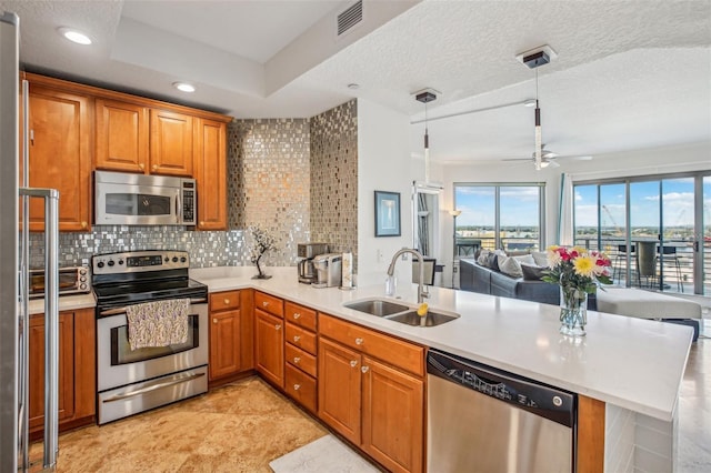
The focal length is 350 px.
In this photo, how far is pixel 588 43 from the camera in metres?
1.99

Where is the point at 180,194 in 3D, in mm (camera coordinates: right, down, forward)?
(-1500, -357, 3029)

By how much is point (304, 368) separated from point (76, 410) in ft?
4.94

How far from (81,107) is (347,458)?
305 centimetres

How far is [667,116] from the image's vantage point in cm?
435

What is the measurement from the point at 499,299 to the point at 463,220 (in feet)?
18.3

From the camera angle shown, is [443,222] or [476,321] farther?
[443,222]

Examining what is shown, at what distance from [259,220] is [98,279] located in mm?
1404

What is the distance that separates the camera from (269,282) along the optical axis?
3.16 meters

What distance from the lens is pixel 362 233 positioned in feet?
9.97

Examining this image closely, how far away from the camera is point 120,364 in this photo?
8.02ft

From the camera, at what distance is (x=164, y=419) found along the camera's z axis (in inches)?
99.1

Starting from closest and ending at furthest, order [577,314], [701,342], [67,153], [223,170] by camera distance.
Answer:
1. [577,314]
2. [67,153]
3. [223,170]
4. [701,342]

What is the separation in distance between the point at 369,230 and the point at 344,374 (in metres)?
1.31

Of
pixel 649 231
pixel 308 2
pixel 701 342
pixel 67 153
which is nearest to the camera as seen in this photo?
pixel 308 2

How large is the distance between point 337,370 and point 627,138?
19.4 feet

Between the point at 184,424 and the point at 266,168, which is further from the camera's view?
the point at 266,168

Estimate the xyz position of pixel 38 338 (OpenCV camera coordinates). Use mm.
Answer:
(-1953, 626, 2176)

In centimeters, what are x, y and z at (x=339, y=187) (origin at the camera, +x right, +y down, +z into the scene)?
(-15, -45, 320)

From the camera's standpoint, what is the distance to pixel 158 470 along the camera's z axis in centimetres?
201

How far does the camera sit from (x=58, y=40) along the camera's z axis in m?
2.07

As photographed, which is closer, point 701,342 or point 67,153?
point 67,153

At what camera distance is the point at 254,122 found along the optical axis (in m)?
3.58
